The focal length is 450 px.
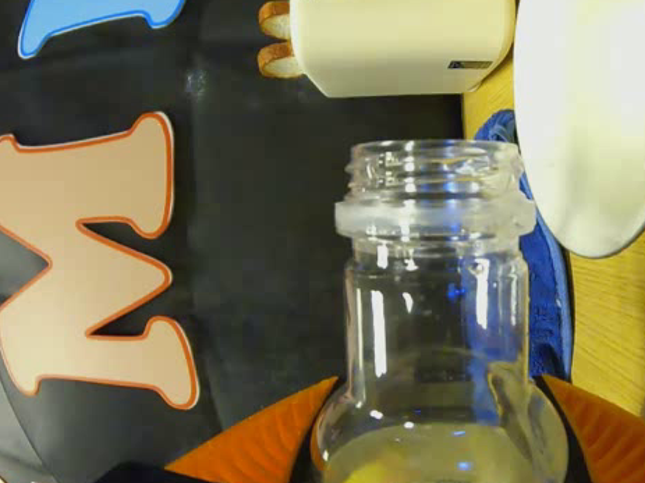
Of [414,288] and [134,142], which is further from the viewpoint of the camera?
[134,142]

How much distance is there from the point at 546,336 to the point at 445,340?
18.0 cm

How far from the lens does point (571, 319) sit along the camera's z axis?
215mm

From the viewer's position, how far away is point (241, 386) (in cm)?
48.3

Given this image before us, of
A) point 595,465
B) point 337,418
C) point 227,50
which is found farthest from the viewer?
point 227,50

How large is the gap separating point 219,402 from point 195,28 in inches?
18.73

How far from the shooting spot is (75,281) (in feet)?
1.533

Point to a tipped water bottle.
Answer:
(436, 387)

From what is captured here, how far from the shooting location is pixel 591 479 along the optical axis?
0.212ft

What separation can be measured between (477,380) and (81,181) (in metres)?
0.499

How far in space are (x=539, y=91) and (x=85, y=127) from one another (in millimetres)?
500

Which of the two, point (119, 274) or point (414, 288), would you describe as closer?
point (414, 288)

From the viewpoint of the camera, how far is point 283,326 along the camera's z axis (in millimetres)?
475

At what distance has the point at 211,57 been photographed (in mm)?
440

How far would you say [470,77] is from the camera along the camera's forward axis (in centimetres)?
32.2

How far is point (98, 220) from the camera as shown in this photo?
461 mm

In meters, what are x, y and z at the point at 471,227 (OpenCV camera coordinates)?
(0.027, -0.003, 0.077)

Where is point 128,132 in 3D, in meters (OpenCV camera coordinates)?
(-0.222, -0.126, 0.451)
